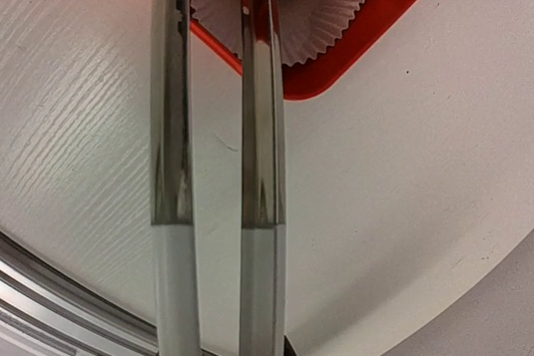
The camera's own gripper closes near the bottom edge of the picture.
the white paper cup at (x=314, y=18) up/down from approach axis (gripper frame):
Up 9.1 centimeters.
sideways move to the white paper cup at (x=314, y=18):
Right 4.4 centimeters.
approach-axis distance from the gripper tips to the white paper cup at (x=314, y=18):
10.3 centimeters.
